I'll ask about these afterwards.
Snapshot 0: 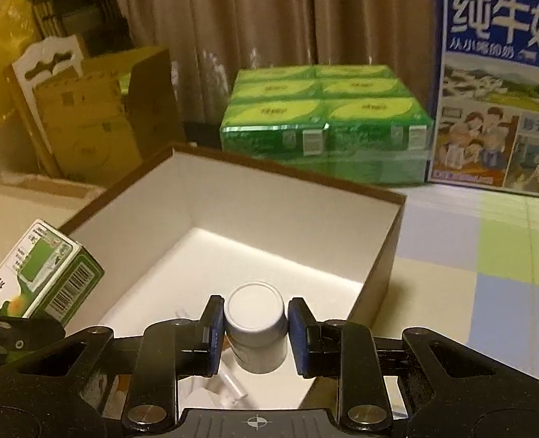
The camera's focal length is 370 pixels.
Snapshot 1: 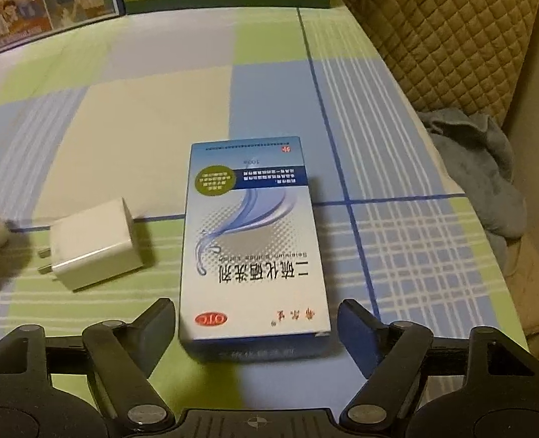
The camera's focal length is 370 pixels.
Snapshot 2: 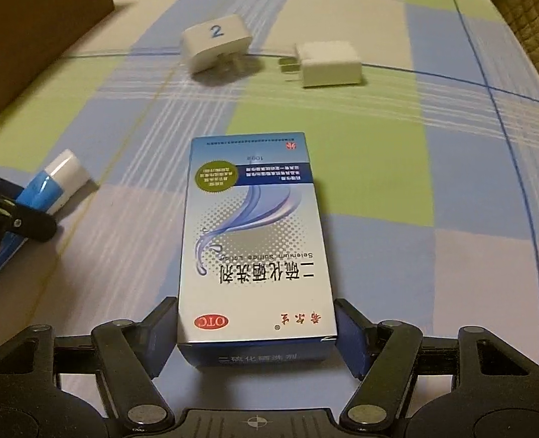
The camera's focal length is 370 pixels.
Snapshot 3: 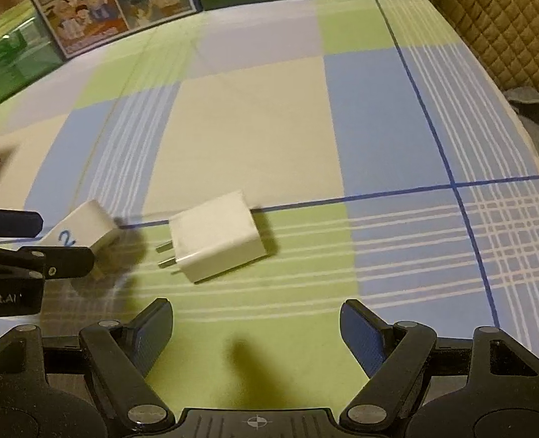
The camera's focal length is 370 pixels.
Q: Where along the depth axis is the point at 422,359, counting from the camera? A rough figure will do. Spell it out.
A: Three inches.
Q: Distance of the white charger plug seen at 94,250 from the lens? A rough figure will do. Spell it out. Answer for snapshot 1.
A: Eight inches.
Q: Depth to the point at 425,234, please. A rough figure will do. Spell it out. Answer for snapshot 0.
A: Sixteen inches.
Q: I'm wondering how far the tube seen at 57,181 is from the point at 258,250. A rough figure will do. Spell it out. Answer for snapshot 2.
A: Six inches.
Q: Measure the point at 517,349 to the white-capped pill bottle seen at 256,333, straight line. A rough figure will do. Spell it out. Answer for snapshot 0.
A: Twelve inches.
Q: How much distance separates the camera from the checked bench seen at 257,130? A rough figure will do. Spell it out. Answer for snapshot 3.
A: Twelve inches.
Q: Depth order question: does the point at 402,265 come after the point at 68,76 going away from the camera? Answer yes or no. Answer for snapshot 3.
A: No.
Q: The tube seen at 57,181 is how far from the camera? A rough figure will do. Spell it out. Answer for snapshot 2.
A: Nine inches.
